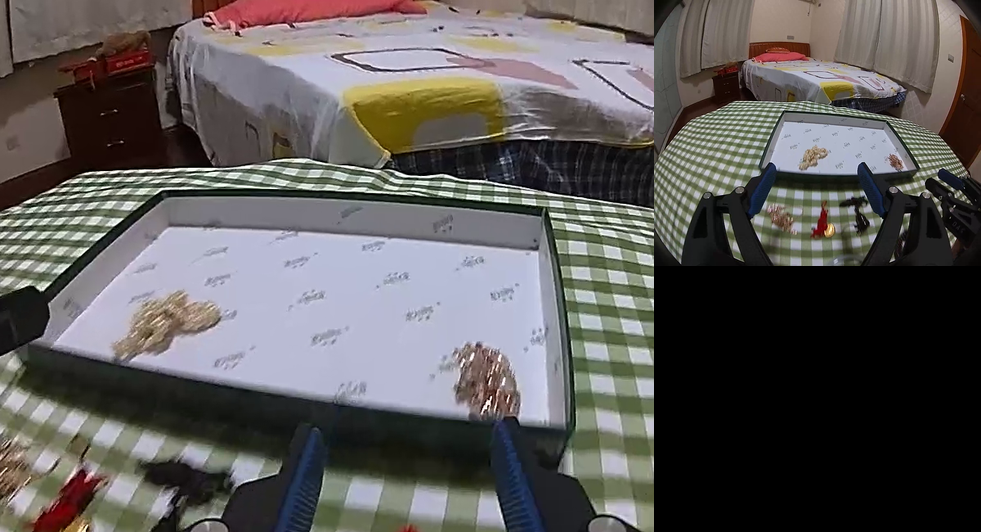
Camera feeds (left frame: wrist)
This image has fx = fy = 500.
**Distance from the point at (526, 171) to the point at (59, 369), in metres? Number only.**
0.613

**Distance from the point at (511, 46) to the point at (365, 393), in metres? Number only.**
0.988

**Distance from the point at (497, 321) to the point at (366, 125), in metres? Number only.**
0.347

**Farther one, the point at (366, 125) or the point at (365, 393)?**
point at (366, 125)

